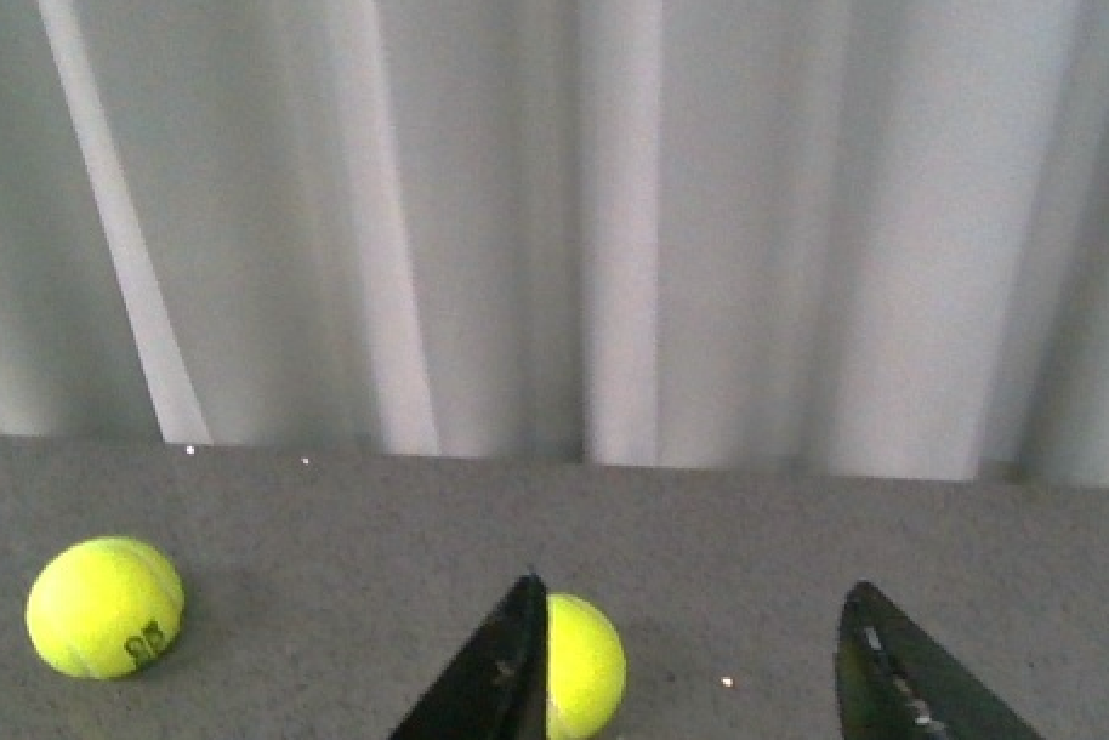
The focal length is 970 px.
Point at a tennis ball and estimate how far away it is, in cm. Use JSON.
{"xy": [105, 602], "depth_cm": 45.5}
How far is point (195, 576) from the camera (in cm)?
54.7
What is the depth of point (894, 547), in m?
0.572
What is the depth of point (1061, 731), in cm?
45.8
